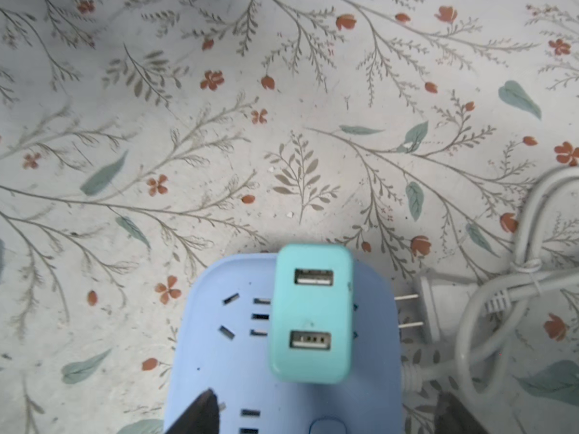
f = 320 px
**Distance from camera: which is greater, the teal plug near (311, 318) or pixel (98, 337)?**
Pixel (98, 337).

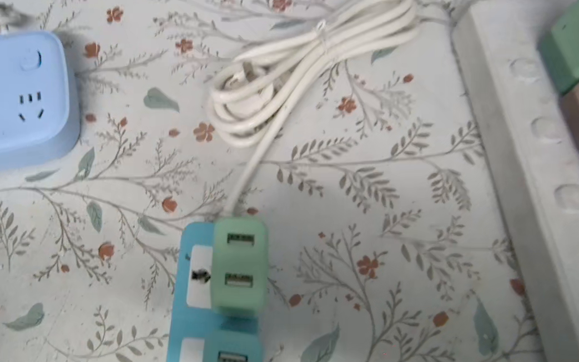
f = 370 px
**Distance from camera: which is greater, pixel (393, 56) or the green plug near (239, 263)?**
Pixel (393, 56).

